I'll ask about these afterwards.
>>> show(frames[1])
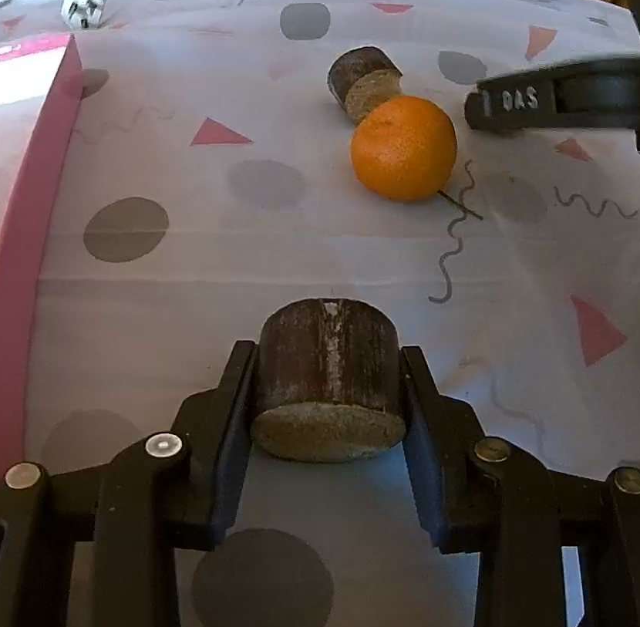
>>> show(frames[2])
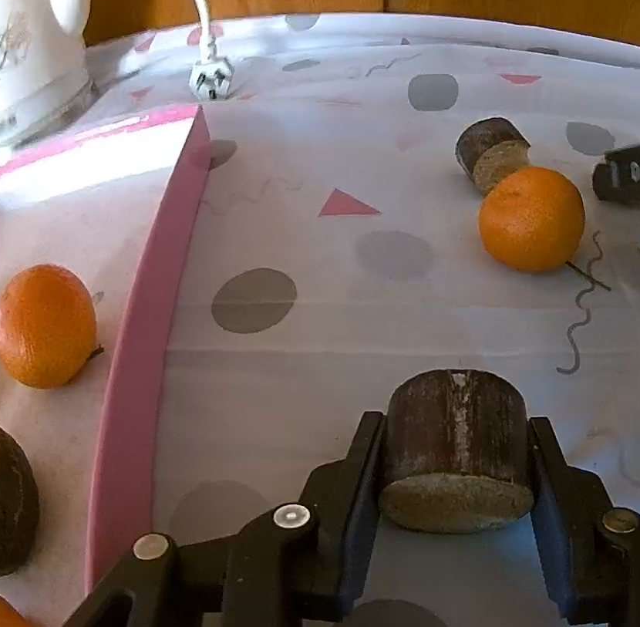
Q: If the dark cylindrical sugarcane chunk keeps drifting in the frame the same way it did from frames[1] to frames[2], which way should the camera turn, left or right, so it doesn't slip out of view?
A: right
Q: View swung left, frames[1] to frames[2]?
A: yes
